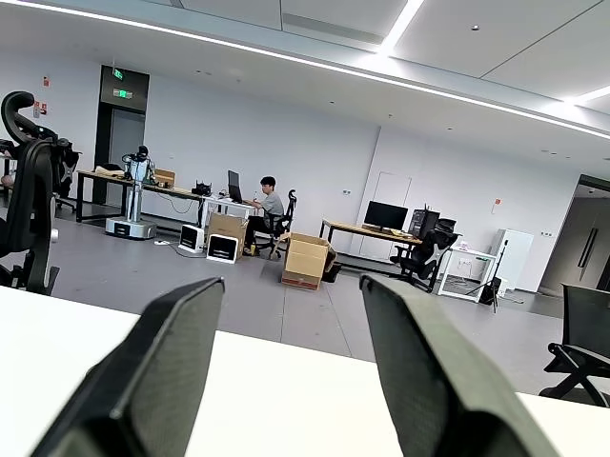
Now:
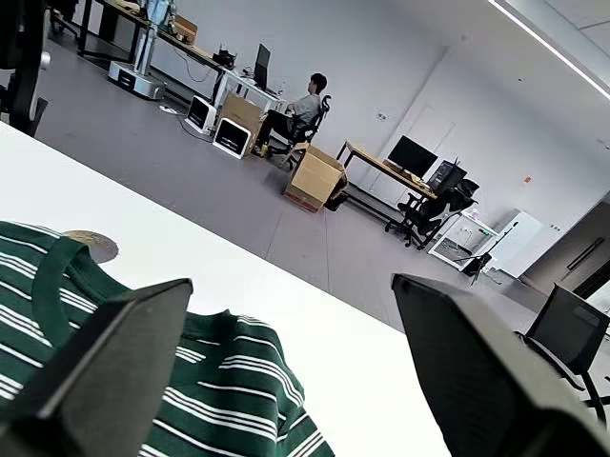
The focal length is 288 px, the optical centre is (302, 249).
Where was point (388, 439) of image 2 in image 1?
out of view
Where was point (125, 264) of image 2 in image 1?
hidden
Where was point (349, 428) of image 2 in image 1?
out of view
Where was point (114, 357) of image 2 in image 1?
on the gripper
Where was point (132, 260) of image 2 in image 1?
hidden
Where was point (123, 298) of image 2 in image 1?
on the gripper
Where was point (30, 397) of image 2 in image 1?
on the gripper
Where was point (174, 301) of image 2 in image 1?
on the gripper
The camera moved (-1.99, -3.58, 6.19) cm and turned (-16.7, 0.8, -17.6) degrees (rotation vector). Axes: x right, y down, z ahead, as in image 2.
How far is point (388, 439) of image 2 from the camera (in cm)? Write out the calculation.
Same point in image 1: out of view, so can't triangulate
Depth by eye ~ 29.8 cm
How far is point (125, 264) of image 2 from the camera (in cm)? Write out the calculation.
Same point in image 1: hidden, so can't triangulate
Depth by eye ~ 30.0 cm
